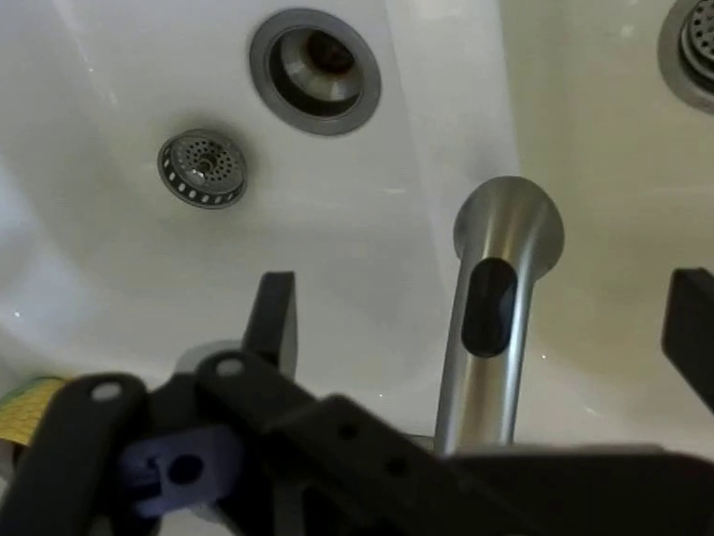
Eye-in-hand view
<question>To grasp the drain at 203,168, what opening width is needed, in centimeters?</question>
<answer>8.4 cm, roughly.</answer>
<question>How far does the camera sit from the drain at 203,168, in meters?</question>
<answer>About 0.639 m.</answer>
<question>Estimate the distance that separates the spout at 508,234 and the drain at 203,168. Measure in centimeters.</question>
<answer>I get 39.5 cm.</answer>
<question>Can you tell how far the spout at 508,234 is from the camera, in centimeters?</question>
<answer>I'd say 30.7 cm.</answer>
